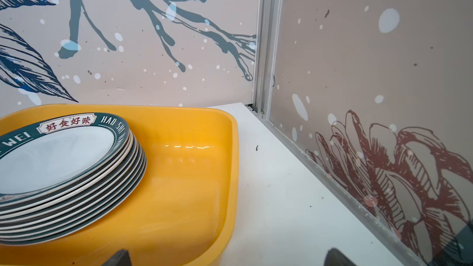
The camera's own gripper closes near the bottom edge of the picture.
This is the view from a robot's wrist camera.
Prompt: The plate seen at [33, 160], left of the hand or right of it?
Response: left

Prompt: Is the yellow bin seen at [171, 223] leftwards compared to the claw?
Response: Yes

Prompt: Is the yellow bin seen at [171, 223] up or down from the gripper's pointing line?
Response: down

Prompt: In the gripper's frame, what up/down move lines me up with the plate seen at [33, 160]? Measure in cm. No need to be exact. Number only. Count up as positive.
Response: -4

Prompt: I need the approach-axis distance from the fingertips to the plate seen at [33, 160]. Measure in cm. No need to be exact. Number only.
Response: 16

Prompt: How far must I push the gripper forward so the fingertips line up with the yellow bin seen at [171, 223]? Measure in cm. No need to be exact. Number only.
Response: 11

